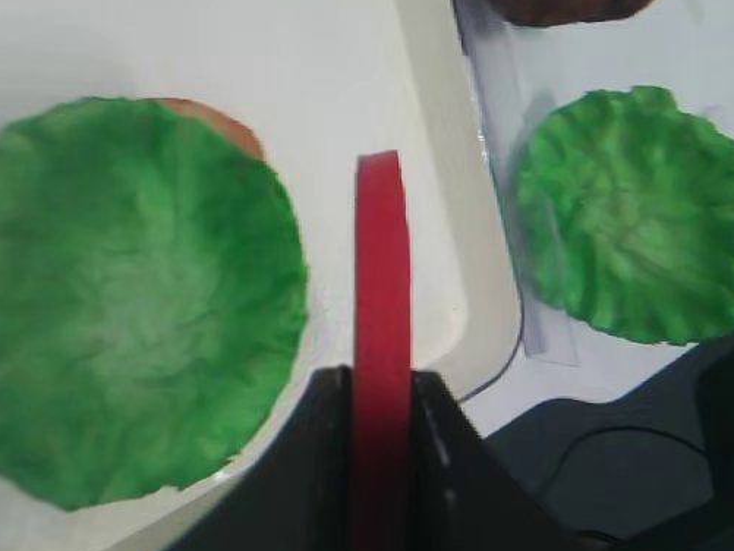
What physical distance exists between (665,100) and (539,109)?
0.238ft

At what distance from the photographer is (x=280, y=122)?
0.881 feet

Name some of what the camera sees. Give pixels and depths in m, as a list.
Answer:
- lettuce (107, 298): 0.218 m
- slice (380, 298): 0.098 m

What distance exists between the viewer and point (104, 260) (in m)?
0.217

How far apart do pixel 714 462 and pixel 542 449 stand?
0.163 m

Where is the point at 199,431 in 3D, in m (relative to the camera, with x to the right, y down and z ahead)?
(-0.054, 0.050, 0.235)

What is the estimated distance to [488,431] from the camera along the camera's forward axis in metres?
0.342

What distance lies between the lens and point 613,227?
320mm

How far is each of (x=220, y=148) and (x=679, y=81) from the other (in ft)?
0.947

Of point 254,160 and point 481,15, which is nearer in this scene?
point 254,160

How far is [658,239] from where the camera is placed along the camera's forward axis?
1.007 feet

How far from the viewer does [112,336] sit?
219mm

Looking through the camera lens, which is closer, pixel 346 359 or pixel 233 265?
pixel 233 265

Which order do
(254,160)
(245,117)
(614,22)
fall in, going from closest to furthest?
(254,160), (245,117), (614,22)

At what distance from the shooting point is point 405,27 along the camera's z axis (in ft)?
0.961

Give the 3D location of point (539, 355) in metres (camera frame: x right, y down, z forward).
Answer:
(0.080, 0.037, 0.333)

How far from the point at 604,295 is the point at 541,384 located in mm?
55

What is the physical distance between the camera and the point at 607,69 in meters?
0.370
